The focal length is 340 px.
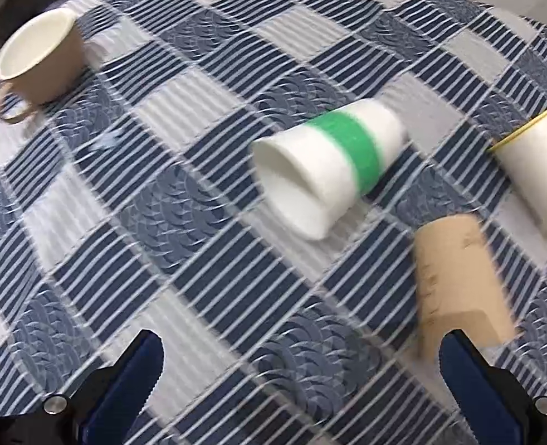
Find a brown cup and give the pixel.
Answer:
(458, 284)

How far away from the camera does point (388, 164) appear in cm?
22.7

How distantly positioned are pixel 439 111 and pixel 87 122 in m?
0.332

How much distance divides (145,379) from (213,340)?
0.423ft

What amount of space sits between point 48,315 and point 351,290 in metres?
0.238

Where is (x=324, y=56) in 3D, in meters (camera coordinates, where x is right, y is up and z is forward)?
(0.047, 0.162, 0.304)

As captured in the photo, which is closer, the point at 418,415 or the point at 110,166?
the point at 418,415

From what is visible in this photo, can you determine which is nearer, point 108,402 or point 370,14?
point 108,402

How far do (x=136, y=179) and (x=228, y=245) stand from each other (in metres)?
0.096

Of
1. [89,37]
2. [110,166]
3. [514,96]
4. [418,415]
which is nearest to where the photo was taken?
[418,415]

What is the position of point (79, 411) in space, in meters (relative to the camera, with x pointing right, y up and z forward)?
(-0.049, -0.046, 0.066)

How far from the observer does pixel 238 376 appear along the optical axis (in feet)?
0.698

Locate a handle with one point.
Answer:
(2, 94)

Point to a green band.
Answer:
(357, 149)

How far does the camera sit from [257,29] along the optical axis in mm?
317

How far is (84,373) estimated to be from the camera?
21.1cm

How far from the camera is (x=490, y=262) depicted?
0.606 ft

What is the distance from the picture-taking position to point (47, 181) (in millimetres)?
263

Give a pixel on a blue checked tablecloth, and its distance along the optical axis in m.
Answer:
(188,231), 0.247 m

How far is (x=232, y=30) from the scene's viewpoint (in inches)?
12.47

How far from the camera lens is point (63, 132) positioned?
28.0cm
